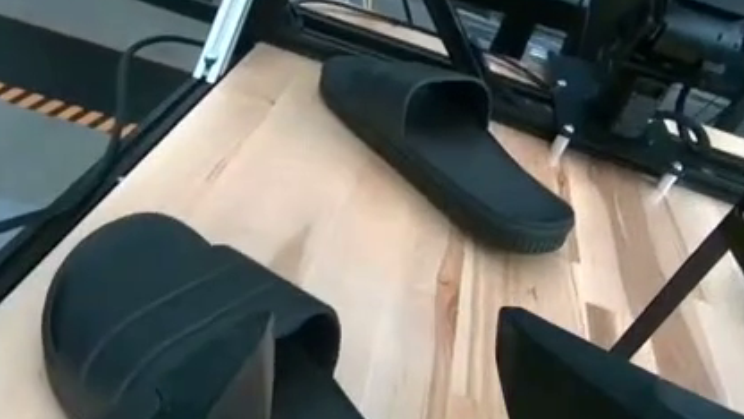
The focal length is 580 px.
<question>what sideways move puts the gripper in line with the near-middle slide at (167, 321)?
1) left by 7.9 cm
2) right by 7.9 cm</question>
<answer>1</answer>
